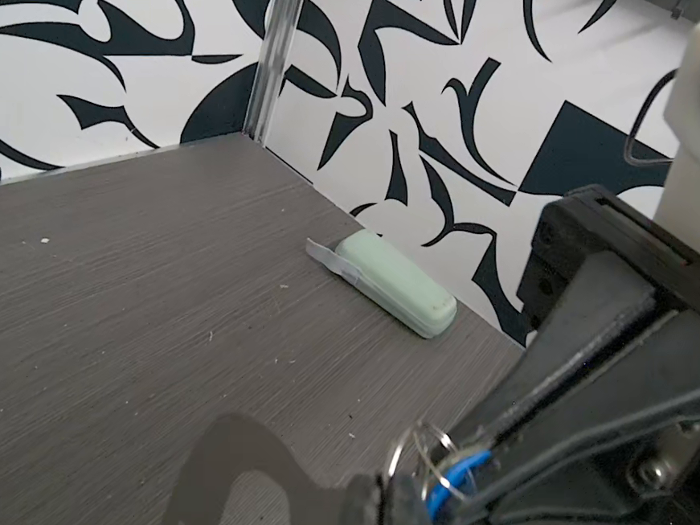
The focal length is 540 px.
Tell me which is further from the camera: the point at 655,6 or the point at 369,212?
the point at 369,212

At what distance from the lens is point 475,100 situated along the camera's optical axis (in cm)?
74.5

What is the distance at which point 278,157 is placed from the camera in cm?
101.2

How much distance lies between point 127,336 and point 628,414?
0.518 metres

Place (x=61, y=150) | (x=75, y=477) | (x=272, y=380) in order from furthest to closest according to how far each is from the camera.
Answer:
(x=61, y=150), (x=272, y=380), (x=75, y=477)

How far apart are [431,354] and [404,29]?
0.444 meters

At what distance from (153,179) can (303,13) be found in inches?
14.26

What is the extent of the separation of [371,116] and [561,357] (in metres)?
0.765

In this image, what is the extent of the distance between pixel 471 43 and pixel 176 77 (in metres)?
0.443

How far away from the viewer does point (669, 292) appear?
0.458 ft

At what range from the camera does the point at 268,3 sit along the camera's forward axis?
0.870 metres

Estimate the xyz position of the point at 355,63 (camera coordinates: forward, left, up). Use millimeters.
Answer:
(846, -12, 303)

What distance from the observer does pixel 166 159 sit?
817 millimetres

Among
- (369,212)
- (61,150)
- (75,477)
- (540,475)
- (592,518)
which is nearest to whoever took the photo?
(540,475)

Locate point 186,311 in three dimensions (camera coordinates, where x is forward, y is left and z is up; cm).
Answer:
(60.5, 17.5, -4.6)

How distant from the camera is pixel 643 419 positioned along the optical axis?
125 millimetres

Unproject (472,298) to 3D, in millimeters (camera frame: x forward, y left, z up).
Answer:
(848, -197, -49)

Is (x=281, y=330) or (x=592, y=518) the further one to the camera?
(x=281, y=330)

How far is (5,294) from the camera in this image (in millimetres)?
548

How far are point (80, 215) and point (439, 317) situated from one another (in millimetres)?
452

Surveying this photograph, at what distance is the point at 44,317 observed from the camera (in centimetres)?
54.1

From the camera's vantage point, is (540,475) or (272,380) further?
(272,380)

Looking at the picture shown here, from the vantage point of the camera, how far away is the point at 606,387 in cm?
12.9
